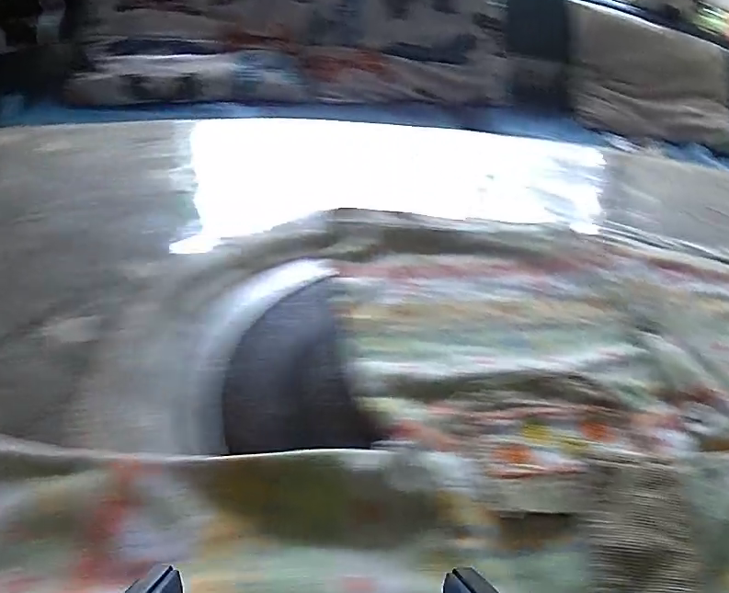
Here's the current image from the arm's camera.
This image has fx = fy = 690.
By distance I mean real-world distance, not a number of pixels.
The vector from the point at (363, 85) to the point at (324, 28) has a length of 20cm.
From the viewpoint of this photo, the point at (421, 89) is 179cm away.
Comparing the point at (225, 37) with the point at (17, 223), the nearer to the camera is the point at (17, 223).
The point at (108, 501) and the point at (17, 223) are 22cm apart.
